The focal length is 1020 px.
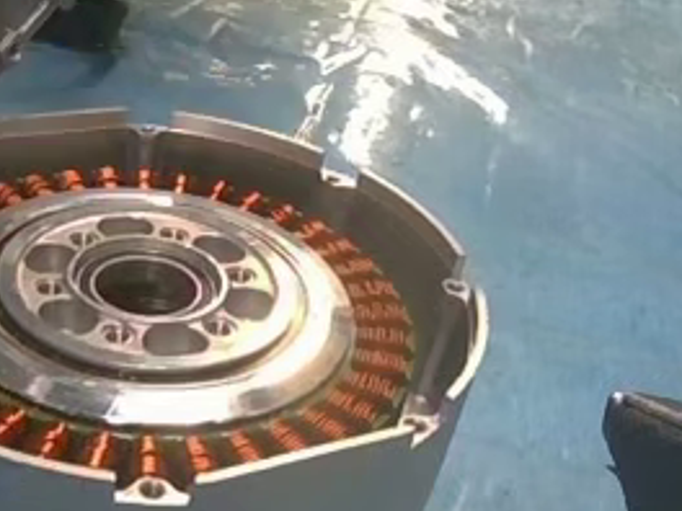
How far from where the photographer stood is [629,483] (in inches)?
4.08

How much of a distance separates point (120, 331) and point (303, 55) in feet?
0.643

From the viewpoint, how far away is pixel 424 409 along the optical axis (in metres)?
0.138

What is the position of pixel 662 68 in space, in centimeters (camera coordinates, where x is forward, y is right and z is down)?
(37.4, 10.9, -6.3)

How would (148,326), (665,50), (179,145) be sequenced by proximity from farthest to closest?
(665,50)
(179,145)
(148,326)

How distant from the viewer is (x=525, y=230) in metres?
0.249

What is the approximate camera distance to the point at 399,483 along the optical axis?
0.129 metres

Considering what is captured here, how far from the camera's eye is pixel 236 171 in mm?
182

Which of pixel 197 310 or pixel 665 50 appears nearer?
pixel 197 310

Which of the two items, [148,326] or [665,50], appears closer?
[148,326]

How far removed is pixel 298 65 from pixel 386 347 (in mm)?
176

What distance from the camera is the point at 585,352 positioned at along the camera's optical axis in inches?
8.20

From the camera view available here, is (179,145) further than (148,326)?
Yes

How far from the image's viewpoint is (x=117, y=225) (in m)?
0.156

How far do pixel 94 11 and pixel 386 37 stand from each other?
0.334 feet

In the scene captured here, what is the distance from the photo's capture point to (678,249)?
0.259 metres

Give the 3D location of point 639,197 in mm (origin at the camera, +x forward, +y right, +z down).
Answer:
(279, 76, -14)

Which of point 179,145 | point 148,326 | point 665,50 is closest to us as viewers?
point 148,326

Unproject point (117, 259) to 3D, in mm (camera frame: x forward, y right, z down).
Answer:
(149, -33, 1)

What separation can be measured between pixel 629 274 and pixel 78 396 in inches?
6.03

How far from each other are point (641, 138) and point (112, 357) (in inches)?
8.82

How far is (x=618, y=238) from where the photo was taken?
0.257 meters

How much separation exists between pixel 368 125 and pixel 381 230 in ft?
0.360
